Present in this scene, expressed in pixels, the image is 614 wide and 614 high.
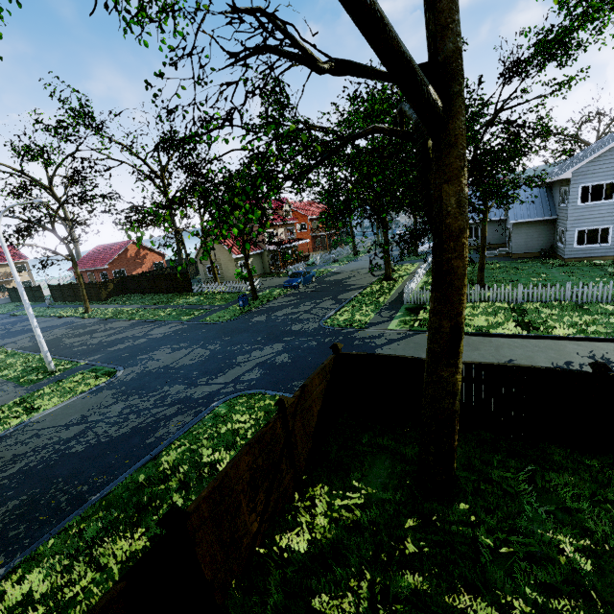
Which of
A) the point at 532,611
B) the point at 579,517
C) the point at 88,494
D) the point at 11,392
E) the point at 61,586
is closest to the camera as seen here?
the point at 532,611

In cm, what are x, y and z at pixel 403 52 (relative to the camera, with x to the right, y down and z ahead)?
(128, -339, 409)

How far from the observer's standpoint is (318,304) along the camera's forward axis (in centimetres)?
2266

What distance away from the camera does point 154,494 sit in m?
7.27

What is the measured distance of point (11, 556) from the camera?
6438mm

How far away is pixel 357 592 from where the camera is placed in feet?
15.4

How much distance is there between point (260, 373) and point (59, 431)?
287 inches

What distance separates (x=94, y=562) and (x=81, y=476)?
3.42m

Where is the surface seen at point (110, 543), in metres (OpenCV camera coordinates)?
(-4.01, 4.84, 6.28)

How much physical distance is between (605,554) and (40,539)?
1068 cm

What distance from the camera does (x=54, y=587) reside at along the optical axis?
550 centimetres

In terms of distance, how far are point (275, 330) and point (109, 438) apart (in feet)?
32.4

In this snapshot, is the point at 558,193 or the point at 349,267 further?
the point at 349,267

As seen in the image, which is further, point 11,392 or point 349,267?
point 349,267

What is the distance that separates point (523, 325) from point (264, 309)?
16245 mm

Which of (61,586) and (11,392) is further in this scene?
(11,392)

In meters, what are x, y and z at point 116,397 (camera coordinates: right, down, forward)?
(-7.89, 3.76, 12.73)

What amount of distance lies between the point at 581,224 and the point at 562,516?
24.7 metres

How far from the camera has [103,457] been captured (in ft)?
30.0

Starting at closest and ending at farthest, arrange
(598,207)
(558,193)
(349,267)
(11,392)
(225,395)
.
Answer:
(225,395) < (11,392) < (598,207) < (558,193) < (349,267)

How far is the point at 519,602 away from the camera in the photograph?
433 cm

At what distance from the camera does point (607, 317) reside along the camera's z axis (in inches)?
525

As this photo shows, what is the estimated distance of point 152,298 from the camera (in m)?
34.1
